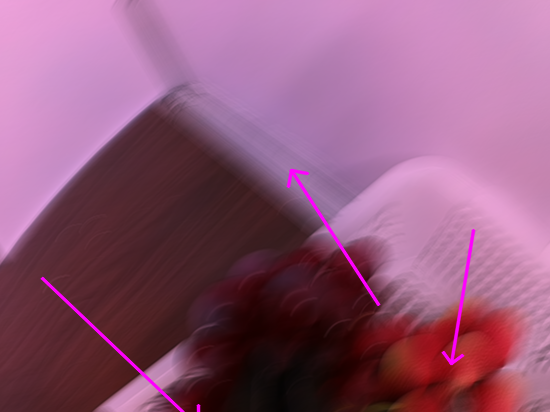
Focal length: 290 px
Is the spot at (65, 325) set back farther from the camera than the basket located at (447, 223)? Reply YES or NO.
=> YES
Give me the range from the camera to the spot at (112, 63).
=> 40.1 cm
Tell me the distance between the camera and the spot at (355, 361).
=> 10.0 cm
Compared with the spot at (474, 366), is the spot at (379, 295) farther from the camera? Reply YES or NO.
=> NO
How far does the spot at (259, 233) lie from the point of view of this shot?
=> 30.8 cm
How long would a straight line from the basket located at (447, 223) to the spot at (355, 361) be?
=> 14.8 cm
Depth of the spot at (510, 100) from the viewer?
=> 11.3 cm
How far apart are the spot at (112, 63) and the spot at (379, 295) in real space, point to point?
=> 51.5 cm
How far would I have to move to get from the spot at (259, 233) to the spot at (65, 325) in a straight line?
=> 30.3 cm
